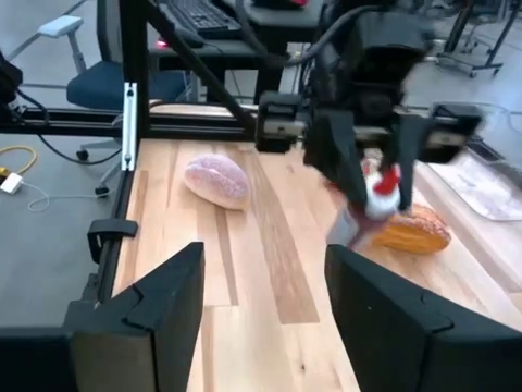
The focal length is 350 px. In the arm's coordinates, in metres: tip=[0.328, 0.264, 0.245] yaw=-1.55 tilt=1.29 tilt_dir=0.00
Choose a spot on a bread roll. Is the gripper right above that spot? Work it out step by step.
Bread roll: at (216, 180)
Going straight down, the gripper lands: below the image
Error right in the image ≈ -0.020 m
Error up in the image ≈ 0.348 m
Image right, in the arm's axes = (cos(yaw), sin(yaw)) = (cos(-1.55), sin(-1.55)) = (0.021, -1.000)
Image up, in the arm's axes = (-sin(yaw), cos(yaw)) = (1.000, 0.021)
Move = error right × image right + error up × image up = -0.020 × (0.021, -1.000) + 0.348 × (1.000, 0.021) = (0.348, 0.027) m
Goal = tip + move = (0.328, 0.264) + (0.348, 0.027) = (0.676, 0.291) m
Length of the move = √(0.348² + 0.027²) = 0.349 m
Lined up (within 0.02 m)? 0.349 ≥ 0.02, so no
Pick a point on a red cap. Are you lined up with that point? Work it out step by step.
Red cap: at (388, 183)
Going straight down, the gripper lands: below the image
Error right in the image ≈ 0.104 m
Error up in the image ≈ 0.130 m
Image right, in the arm's axes = (cos(yaw), sin(yaw)) = (cos(-1.55), sin(-1.55)) = (0.021, -1.000)
Image up, in the arm's axes = (-sin(yaw), cos(yaw)) = (1.000, 0.021)
Move = error right × image right + error up × image up = 0.104 × (0.021, -1.000) + 0.130 × (1.000, 0.021) = (0.132, -0.101) m
Goal = tip + move = (0.328, 0.264) + (0.132, -0.101) = (0.460, 0.163) m
Length of the move = √(0.132² + (-0.101)²) = 0.166 m
Lined up (within 0.02 m)? 0.166 ≥ 0.02, so no
